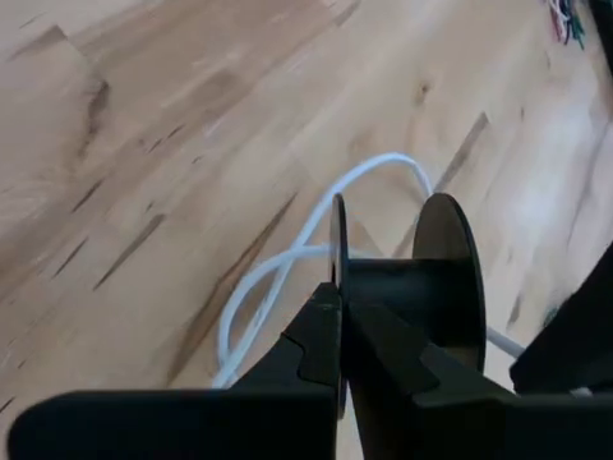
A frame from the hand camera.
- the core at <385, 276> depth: 120 millimetres
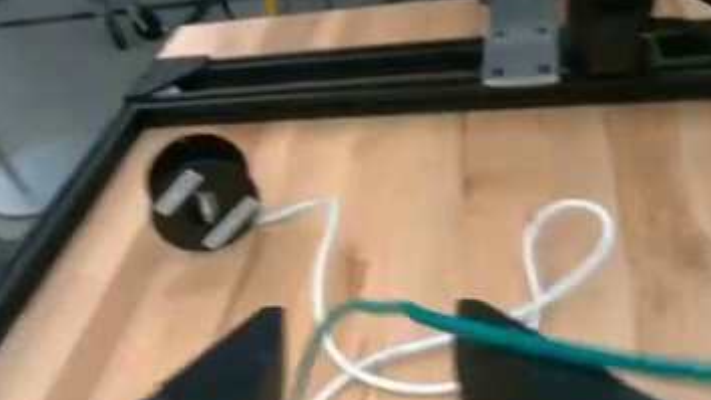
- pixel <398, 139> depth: 466 millimetres
